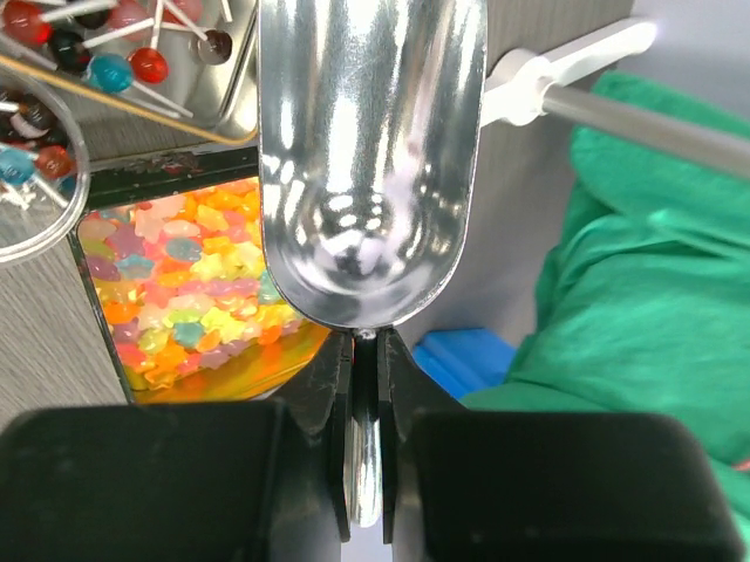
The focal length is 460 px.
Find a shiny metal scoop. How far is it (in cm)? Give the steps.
Position in the image: (370, 84)
Edge pixels: (261, 163), (474, 163)
Size in the image = 474 − 261 = 213 px
Actual size ≈ 6.0 cm
Distance = focal length × actual size ÷ size in the image = 460 × 6.0 ÷ 213 = 13.0 cm
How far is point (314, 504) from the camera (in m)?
0.061
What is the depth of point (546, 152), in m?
0.497
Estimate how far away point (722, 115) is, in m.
0.333
